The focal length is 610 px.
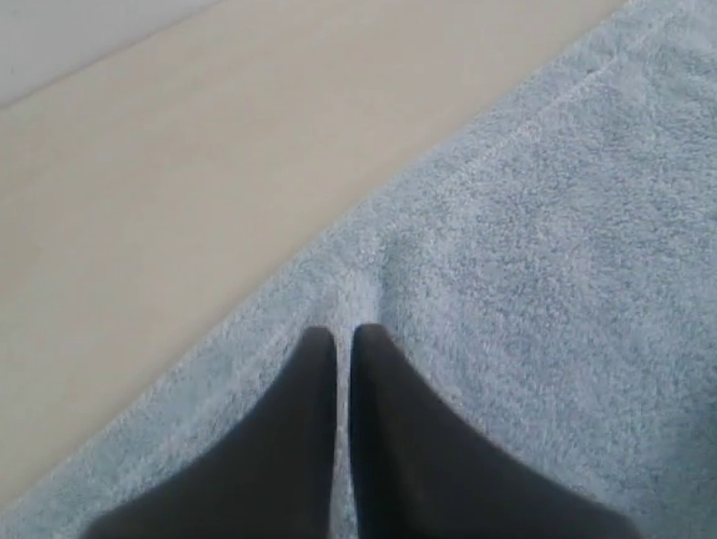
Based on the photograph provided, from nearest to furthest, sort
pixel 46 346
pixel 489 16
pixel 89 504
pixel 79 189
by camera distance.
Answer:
pixel 89 504 < pixel 46 346 < pixel 79 189 < pixel 489 16

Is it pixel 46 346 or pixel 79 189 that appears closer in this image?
pixel 46 346

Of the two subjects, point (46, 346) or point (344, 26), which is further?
point (344, 26)

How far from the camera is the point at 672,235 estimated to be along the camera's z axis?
26.5 cm

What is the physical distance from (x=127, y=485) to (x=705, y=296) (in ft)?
0.76

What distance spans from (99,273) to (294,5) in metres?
0.19

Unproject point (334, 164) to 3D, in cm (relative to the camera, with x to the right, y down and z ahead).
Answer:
(-1.1, -5.1, 29.4)

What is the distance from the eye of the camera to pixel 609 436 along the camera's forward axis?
8.97 inches

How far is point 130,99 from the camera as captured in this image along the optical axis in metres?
0.32

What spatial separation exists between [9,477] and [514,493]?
229 mm

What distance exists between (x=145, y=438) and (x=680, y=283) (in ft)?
0.72

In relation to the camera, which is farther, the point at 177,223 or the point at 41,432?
the point at 177,223

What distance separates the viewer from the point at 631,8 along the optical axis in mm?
333

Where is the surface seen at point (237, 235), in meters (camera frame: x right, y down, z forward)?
(-0.055, -0.016, 0.278)

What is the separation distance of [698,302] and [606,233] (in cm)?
4.3

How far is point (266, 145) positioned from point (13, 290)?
132 millimetres

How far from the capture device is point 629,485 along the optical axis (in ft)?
0.72

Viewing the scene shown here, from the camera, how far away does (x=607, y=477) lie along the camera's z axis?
0.22 metres

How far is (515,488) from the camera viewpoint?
65 mm

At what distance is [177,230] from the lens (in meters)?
0.28

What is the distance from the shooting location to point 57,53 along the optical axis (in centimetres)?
32.1

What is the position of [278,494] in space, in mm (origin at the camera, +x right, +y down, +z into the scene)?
(-8, 22, 62)

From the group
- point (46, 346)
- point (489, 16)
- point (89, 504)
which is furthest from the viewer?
point (489, 16)
